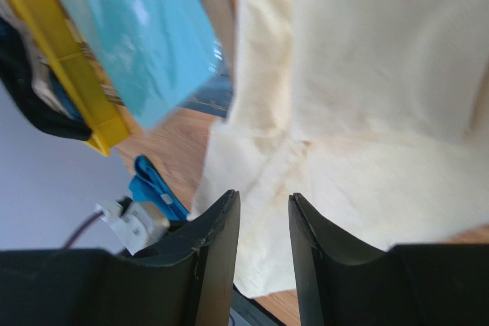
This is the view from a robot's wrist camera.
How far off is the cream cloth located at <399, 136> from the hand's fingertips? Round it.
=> Roughly 9 cm.
